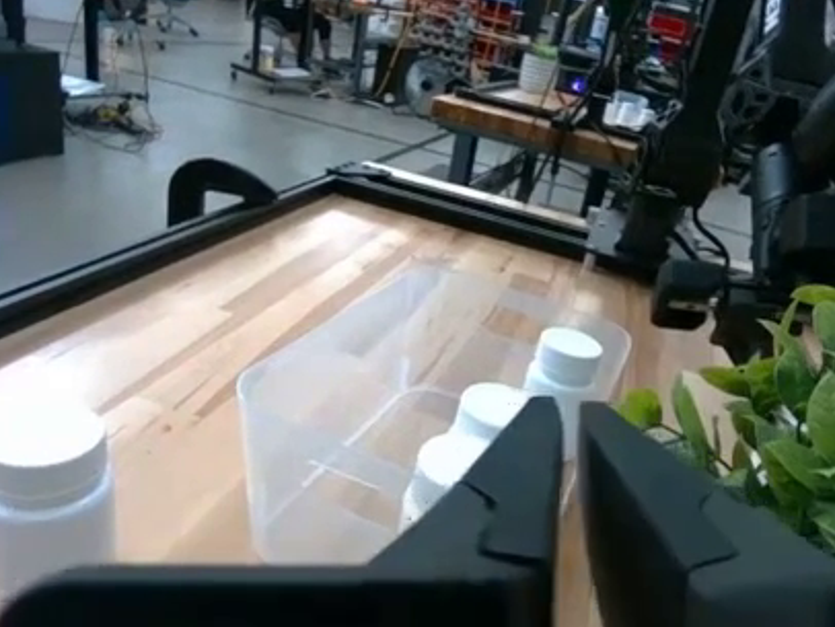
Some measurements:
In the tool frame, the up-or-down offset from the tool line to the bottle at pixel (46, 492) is 7.4 cm down.
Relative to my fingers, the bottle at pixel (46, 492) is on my left.
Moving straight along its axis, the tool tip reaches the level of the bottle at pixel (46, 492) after 9.1 cm.
